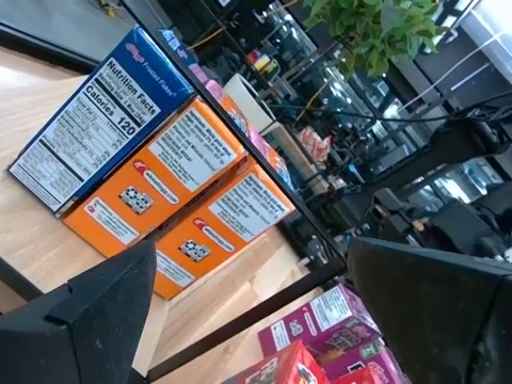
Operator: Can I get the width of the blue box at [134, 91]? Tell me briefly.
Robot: Close to 41 millimeters.
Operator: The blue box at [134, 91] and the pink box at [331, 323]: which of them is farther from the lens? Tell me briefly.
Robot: The pink box.
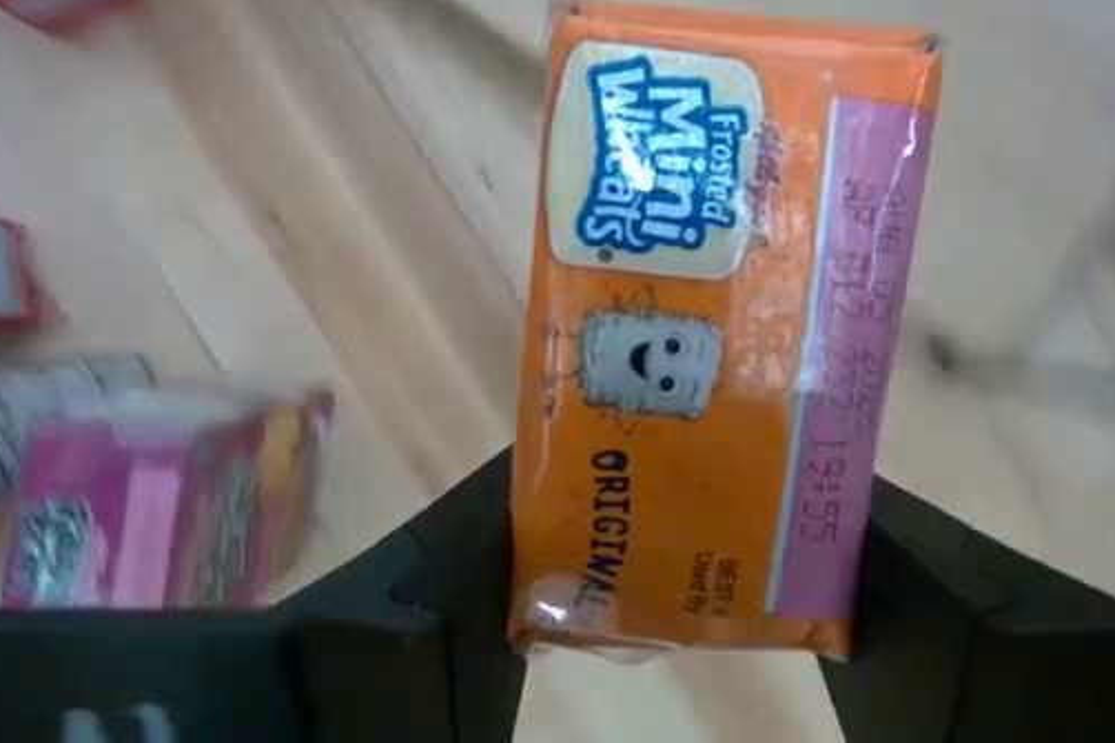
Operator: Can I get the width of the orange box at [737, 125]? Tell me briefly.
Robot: Close to 37 millimeters.
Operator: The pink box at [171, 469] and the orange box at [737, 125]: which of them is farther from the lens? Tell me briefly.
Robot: The pink box.
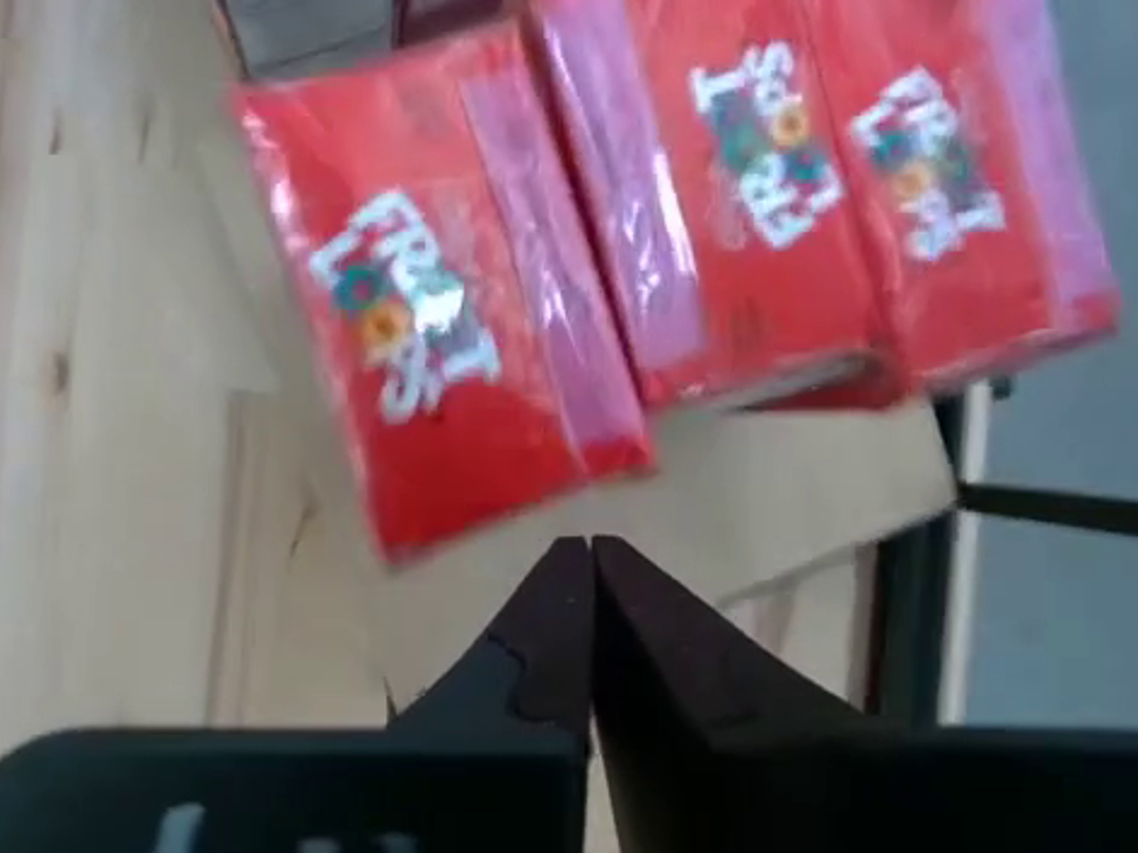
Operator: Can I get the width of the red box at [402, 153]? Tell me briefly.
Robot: Close to 40 millimeters.
